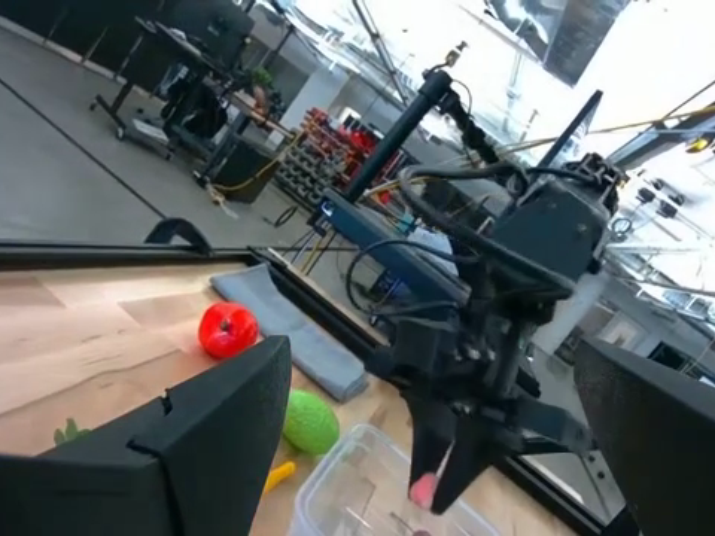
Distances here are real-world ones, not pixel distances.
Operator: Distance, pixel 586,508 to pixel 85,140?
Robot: 120.7in.
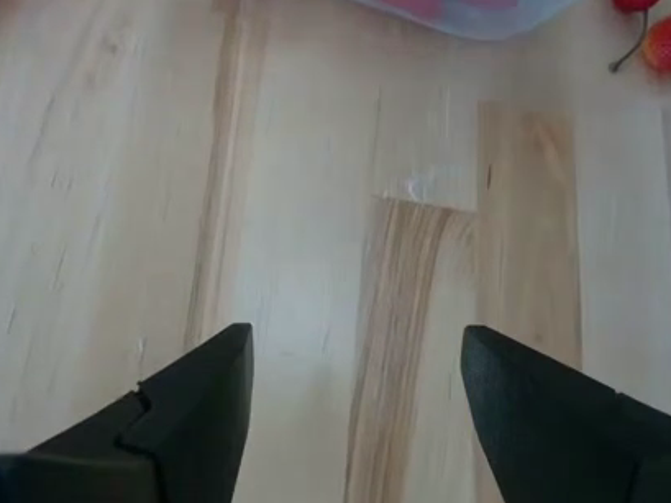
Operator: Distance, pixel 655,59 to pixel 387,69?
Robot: 4.9in.
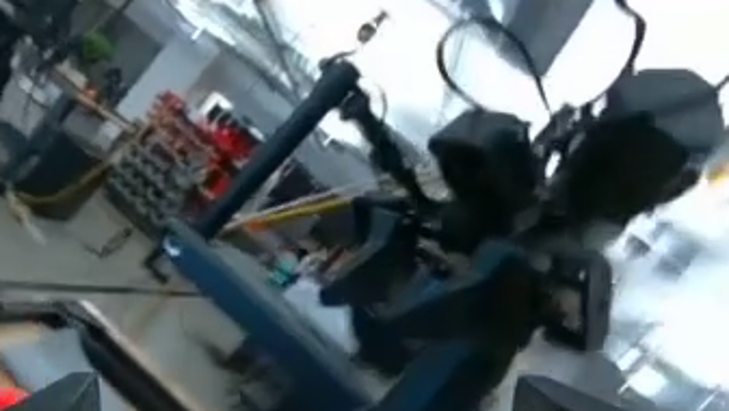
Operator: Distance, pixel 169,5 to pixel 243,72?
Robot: 23.4in.
